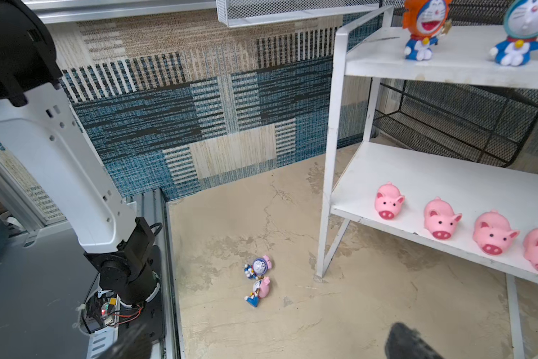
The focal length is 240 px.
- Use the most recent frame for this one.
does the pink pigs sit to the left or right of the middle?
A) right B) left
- A)
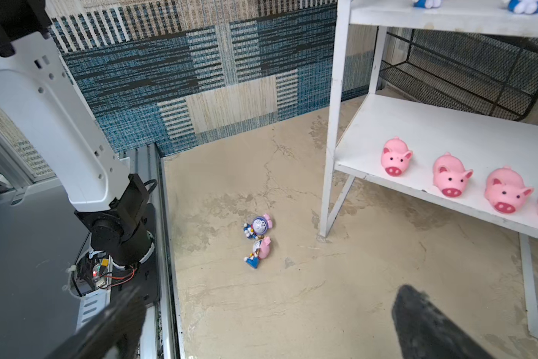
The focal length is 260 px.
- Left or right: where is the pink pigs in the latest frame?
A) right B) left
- A)
